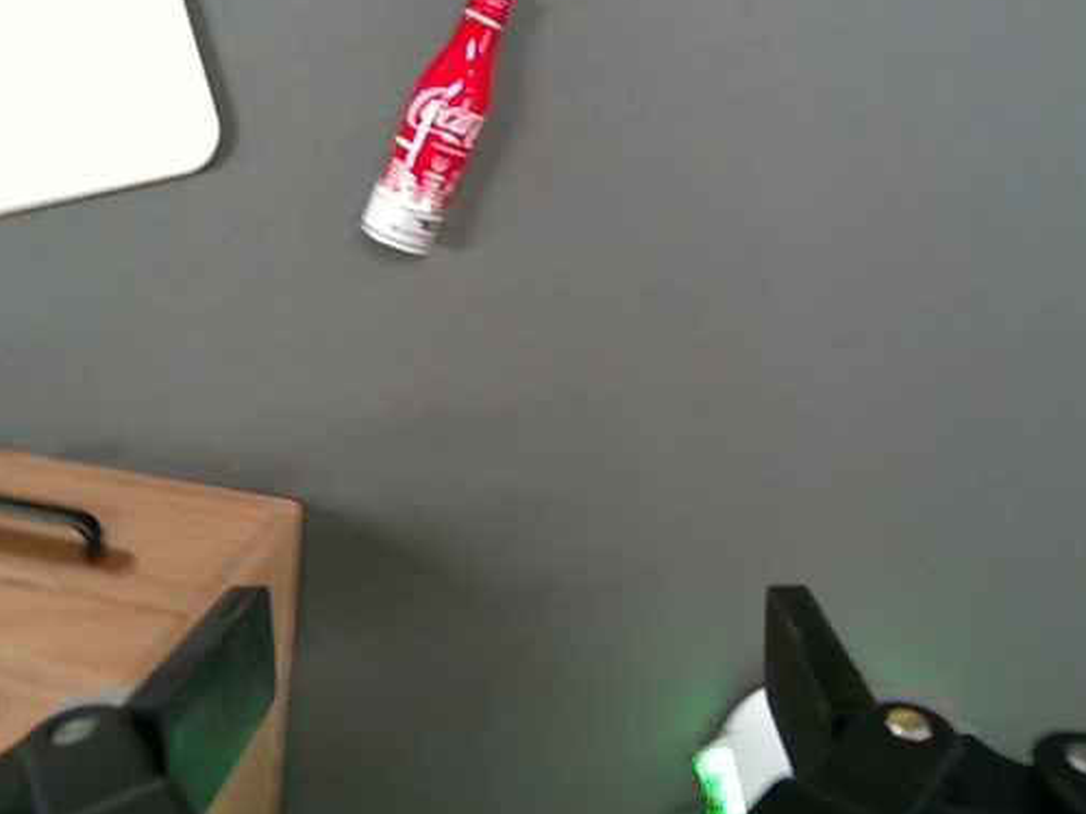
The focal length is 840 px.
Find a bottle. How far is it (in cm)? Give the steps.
Position in the image: (445, 118)
Edge pixels: (407, 103), (478, 132)
Apparent size = √((478 − 407)² + (132 − 103)²) = 77 px
True size ≈ 5.1 cm
Depth = focal length × true size ÷ apparent size = 840 × 5.1 ÷ 77 = 55.6 cm
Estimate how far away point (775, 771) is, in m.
0.654
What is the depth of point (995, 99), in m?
0.597
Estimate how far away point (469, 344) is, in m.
0.651
